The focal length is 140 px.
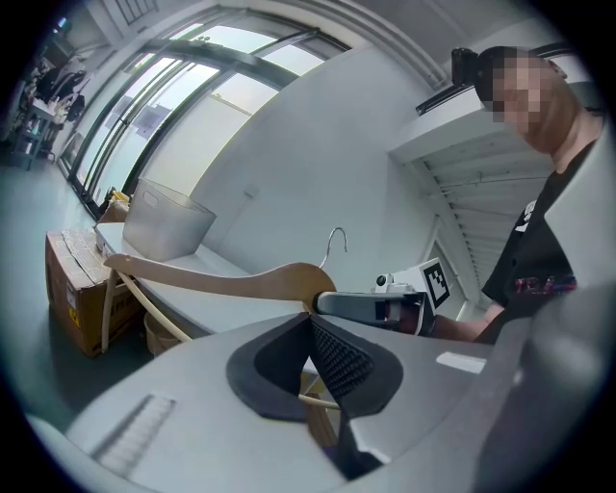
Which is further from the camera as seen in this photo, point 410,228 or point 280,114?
point 410,228

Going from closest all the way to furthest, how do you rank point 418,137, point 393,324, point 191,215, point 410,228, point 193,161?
1. point 393,324
2. point 191,215
3. point 418,137
4. point 193,161
5. point 410,228

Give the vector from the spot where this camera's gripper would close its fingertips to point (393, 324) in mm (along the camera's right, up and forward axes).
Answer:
(91, -41, 34)

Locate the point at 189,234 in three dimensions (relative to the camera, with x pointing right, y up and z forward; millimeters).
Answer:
(-501, 42, 506)

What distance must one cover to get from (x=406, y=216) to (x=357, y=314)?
167.6 cm

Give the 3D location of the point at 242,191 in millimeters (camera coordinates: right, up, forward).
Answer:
(-487, 389, 969)

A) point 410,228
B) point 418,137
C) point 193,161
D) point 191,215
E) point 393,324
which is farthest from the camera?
point 410,228

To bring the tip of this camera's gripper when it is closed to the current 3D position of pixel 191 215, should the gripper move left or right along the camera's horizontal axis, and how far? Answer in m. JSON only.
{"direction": "left", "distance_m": 0.444}

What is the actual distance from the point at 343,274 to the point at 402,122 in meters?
1.91

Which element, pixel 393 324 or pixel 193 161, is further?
pixel 193 161

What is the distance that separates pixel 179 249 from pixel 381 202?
1.53 metres

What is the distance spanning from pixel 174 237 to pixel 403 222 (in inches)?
71.66

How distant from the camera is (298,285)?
156 mm

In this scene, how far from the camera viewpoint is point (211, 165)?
2.874 ft

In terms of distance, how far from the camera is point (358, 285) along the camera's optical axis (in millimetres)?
1294

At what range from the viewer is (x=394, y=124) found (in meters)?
1.26

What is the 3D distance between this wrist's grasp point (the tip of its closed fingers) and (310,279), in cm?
5.3

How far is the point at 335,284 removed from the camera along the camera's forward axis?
122.1 centimetres

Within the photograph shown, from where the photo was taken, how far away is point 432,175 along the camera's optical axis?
135.9 cm

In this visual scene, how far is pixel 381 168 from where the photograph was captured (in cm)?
125.4

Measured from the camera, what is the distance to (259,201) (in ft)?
3.31

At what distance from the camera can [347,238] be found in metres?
1.22

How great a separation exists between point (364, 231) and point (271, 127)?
1.19 metres

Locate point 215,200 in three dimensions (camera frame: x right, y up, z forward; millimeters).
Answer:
(-678, 317, 921)

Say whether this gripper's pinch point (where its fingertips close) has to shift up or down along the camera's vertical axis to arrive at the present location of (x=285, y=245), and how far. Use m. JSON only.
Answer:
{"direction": "up", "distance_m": 0.049}

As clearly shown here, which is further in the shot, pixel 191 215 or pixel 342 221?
pixel 342 221

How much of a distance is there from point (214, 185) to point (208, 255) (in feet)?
1.74
